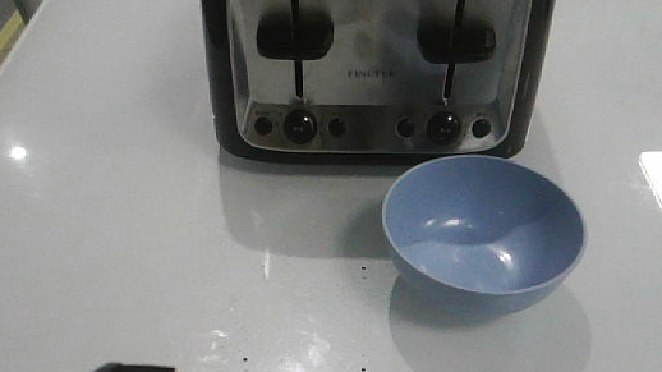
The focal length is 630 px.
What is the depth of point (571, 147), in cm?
56.4
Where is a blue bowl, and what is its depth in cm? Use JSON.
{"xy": [486, 237], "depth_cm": 47.8}
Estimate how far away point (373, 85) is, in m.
0.485
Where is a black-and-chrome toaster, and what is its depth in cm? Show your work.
Location: (326, 77)
Endpoints: (210, 77), (538, 77)
Size in pixels = 538 - 210 = 328 px
Physical size ≈ 25.1 cm
Distance from the camera = focal length × physical size / size in pixels = 630 × 25.1 / 328 = 48.2 cm
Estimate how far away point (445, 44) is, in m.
0.444
